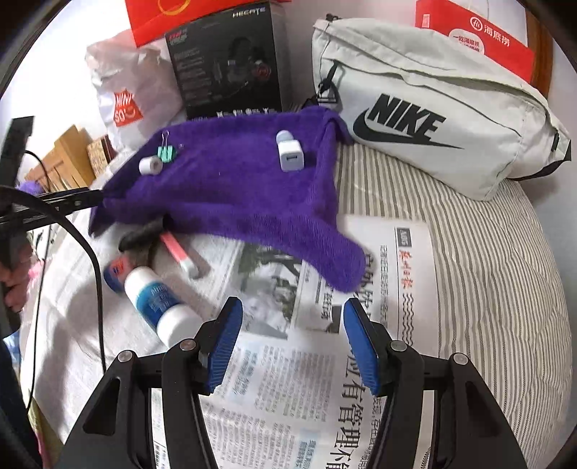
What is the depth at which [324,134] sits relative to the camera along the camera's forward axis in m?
0.263

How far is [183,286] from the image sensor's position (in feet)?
0.596

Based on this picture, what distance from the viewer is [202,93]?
0.333 metres

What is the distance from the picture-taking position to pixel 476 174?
18.6 centimetres

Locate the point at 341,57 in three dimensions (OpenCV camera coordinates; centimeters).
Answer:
(6.2, -24.2, 20.5)

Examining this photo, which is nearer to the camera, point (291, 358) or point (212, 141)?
point (291, 358)

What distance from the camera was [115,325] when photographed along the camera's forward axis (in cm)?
15.7

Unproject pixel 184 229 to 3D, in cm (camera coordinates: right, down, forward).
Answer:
(-11.2, -1.6, 21.1)

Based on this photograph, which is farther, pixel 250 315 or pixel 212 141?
pixel 212 141

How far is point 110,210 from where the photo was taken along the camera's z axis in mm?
226

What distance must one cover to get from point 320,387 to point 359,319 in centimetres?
6.9

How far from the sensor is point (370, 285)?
6.47 inches

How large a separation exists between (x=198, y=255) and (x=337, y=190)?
160 millimetres

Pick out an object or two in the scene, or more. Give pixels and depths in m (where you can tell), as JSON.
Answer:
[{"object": "pink stick", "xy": [176, 249], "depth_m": 0.187}, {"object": "striped bed", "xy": [487, 281]}, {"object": "blue label", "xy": [160, 303], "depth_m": 0.136}, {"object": "little white cylinder", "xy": [283, 136], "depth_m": 0.269}, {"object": "grey fabric bag", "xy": [433, 108], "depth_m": 0.173}, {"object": "boxy white charger plug", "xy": [291, 153], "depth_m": 0.235}]

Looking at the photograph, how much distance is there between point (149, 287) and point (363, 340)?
6.05 inches

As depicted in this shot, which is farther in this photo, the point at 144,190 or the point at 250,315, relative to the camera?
the point at 144,190

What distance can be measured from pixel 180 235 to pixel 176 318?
0.114 metres

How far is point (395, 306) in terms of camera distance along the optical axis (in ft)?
0.496
